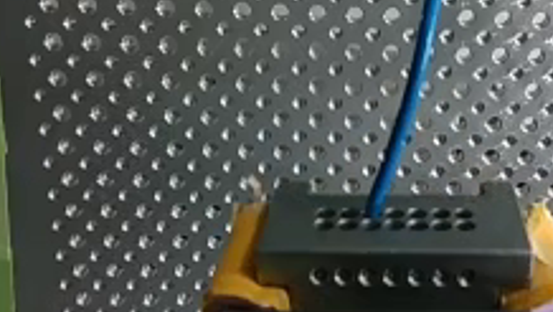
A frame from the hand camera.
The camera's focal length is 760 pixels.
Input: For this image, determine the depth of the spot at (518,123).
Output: I'd estimate 41.6 centimetres.
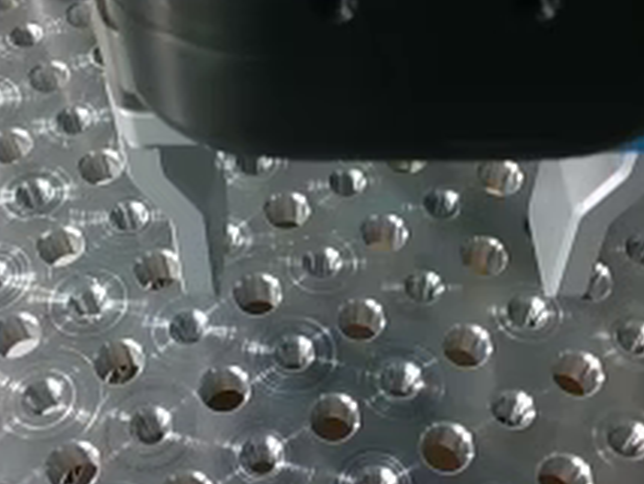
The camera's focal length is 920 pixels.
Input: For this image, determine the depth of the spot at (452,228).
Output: I'd estimate 18.4 centimetres.
